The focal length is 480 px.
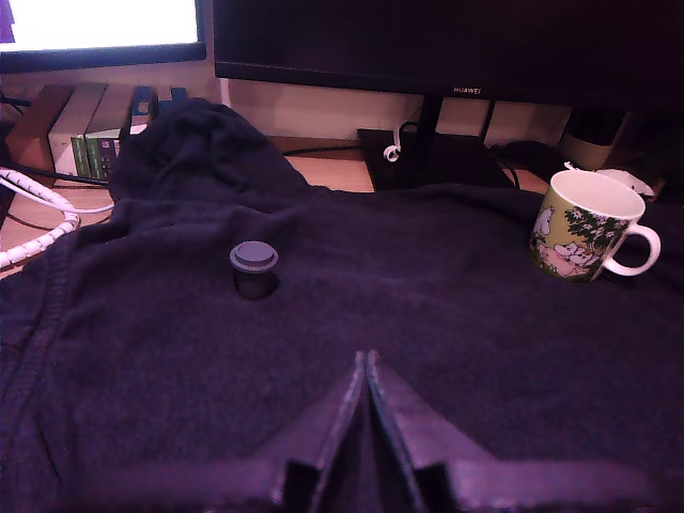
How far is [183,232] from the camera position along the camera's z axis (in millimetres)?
389

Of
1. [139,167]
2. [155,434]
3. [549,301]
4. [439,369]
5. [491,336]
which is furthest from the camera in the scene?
[139,167]

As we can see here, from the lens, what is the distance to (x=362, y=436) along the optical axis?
4.29 inches

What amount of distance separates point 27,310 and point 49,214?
0.167 meters

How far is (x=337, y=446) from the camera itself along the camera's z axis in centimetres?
8.0

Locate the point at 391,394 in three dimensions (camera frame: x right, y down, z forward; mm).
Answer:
(10, 28, 101)

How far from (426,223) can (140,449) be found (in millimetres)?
332

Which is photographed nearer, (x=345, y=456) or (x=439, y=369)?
(x=345, y=456)

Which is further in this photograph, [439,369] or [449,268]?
[449,268]

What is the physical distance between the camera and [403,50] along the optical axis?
1.623ft

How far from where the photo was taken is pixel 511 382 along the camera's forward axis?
35.0 cm

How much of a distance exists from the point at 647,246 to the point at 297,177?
347 mm

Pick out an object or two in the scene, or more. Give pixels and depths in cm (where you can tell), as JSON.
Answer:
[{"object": "table", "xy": [449, 321], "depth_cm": 38.9}, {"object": "white cable", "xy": [71, 222]}, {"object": "white coffee cup", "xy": [590, 227], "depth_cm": 41.8}]

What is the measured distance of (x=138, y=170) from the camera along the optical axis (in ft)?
1.529

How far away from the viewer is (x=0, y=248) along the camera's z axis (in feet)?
1.326

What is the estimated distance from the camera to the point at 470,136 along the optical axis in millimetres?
706

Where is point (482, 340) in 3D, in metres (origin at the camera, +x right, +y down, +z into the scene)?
(0.107, 0.062, 0.378)

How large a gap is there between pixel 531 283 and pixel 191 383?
30.7 centimetres
